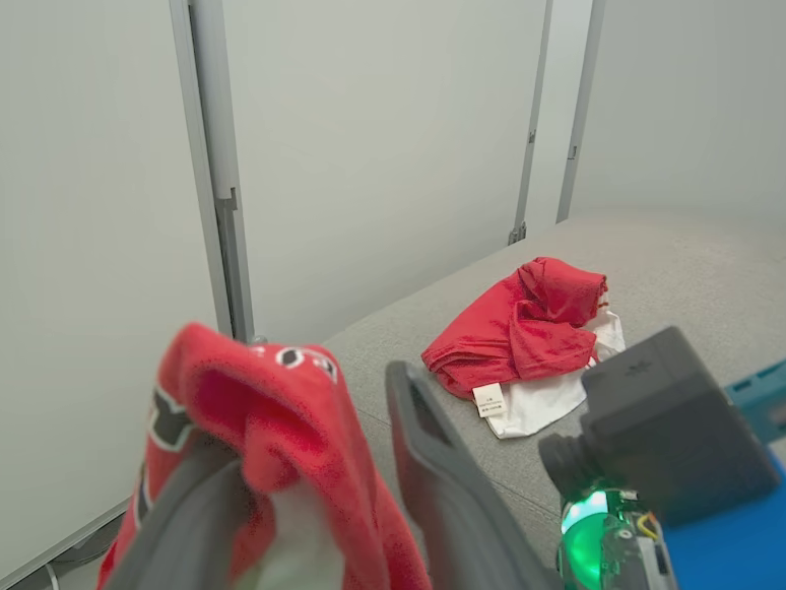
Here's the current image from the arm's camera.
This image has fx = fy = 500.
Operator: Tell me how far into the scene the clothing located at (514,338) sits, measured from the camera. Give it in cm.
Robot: About 47.5 centimetres
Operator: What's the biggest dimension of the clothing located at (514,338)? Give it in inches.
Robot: About 7.0 inches
